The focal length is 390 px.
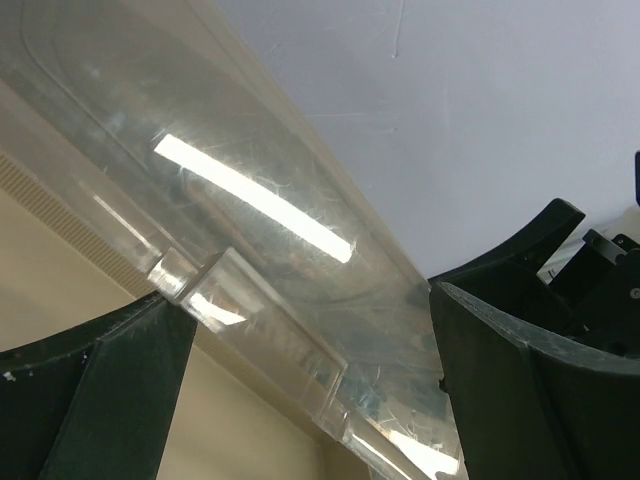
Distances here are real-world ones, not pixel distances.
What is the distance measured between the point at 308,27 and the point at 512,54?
0.23 m

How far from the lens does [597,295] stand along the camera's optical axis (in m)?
0.22

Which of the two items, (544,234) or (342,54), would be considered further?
(342,54)

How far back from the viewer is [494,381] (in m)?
0.10

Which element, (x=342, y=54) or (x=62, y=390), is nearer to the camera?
(x=62, y=390)

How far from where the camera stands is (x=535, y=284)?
25.6cm

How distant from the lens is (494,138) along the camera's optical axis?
50.0 centimetres

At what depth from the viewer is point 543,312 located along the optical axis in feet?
0.81

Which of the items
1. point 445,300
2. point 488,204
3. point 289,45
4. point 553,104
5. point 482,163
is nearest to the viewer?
point 445,300

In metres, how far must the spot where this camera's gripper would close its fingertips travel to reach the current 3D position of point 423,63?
0.38

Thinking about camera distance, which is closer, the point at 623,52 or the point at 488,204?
the point at 623,52

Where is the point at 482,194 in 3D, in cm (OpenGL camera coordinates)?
(23.4, 6.8, -56.4)

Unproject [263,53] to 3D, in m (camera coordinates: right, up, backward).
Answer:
(-0.064, 0.212, -0.439)

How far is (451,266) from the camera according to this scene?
67.6cm

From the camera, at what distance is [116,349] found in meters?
0.09

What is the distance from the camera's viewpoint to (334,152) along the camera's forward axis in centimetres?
53.3

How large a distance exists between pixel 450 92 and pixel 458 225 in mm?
222

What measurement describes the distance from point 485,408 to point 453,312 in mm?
31

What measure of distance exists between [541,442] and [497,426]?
1.9 cm

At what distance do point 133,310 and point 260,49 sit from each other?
0.40 meters

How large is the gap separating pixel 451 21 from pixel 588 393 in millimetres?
439

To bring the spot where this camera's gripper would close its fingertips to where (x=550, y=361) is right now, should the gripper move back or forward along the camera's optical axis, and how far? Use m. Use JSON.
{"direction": "back", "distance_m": 0.075}

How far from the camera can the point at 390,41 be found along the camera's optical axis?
0.42 meters

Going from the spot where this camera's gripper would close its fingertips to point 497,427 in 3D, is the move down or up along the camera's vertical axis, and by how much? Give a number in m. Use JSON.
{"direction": "down", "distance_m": 0.028}

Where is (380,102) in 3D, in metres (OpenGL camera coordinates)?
(0.073, 0.169, -0.475)

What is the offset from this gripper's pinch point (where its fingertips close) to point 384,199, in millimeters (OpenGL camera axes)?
(98, 80, -435)

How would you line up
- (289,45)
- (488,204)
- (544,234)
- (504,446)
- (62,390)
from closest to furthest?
(62,390) → (504,446) → (544,234) → (289,45) → (488,204)
